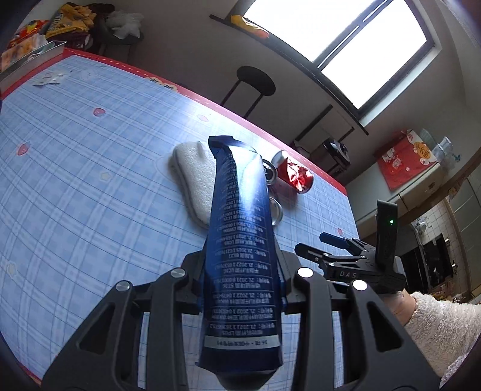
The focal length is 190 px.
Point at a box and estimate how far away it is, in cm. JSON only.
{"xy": [240, 262], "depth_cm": 7.8}
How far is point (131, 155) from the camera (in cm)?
23.8
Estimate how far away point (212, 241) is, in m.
0.09
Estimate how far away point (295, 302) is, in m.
0.07
